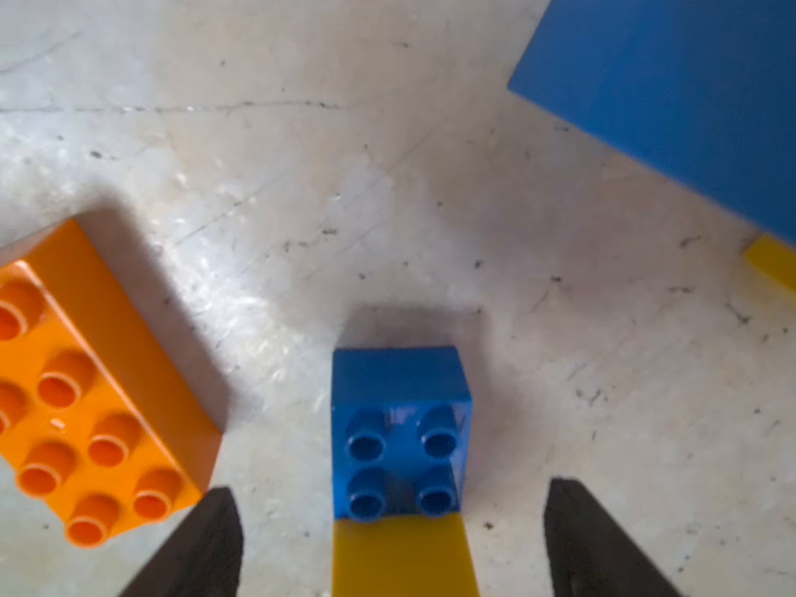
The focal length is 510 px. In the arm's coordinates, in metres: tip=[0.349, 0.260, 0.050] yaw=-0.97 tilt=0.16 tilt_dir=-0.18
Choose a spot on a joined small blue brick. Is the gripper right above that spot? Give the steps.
Joined small blue brick: at (399, 428)
Spot straight below the gripper: (382, 450)
Offset right in the picture ≈ 0.004 m
Offset up in the picture ≈ 0.004 m
Picture right, in the arm's axes = (cos(yaw), sin(yaw)) = (cos(-0.97), sin(-0.97)) = (0.565, -0.825)
Picture up, in the arm's axes = (-sin(yaw), cos(yaw)) = (0.825, 0.565)
Move = offset right × picture right + offset up × picture up = 0.004 × (0.565, -0.825) + 0.004 × (0.825, 0.565) = (0.006, -0.001) m
Target = tip + move = (0.349, 0.260) + (0.006, -0.001) = (0.355, 0.259) m
Length of the move = √(0.006² + (-0.001)²) = 0.006 m
Lined up (within 0.02 m)? 0.006 < 0.02, so yes
